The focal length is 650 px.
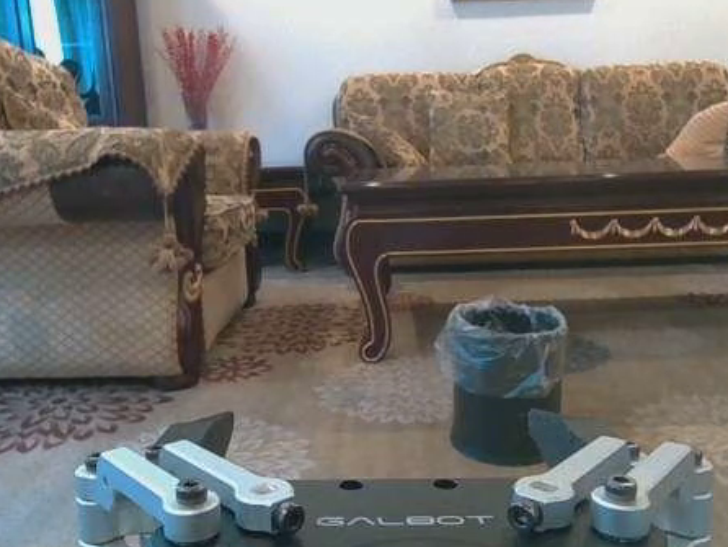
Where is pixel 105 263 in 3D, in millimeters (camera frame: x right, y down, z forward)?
(-642, -24, 1581)

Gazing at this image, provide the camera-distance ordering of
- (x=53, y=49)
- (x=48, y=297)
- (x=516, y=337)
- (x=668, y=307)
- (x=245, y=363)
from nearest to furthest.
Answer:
(x=516, y=337)
(x=48, y=297)
(x=245, y=363)
(x=668, y=307)
(x=53, y=49)

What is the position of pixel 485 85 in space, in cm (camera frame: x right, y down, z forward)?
(63.8, -98.7, 339.9)

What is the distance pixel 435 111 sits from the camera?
3.29 meters

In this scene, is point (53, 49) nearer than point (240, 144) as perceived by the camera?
No

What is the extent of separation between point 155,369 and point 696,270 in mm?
2336

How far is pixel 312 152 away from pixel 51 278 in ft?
4.92

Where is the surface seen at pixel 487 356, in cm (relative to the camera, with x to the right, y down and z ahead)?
(23.1, 15.7, 121.4)

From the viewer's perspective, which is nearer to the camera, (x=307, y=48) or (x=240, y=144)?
(x=240, y=144)

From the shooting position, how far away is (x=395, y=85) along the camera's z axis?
11.205 feet

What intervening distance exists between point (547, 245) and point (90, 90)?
2734mm

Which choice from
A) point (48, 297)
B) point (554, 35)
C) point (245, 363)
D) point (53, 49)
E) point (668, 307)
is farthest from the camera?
point (554, 35)

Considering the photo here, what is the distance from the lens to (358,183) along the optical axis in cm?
172.5

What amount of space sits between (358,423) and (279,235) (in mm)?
2006

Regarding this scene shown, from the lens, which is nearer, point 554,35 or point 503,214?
point 503,214

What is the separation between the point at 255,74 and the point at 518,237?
2.43 metres

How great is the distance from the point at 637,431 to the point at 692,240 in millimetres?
607

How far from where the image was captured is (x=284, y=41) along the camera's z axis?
3.65 metres

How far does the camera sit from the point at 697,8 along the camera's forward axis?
357.0cm

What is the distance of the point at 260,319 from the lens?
231.4 centimetres

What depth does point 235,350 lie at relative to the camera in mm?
1991

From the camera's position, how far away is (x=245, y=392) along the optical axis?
64.86 inches

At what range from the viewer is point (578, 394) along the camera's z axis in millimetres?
1564
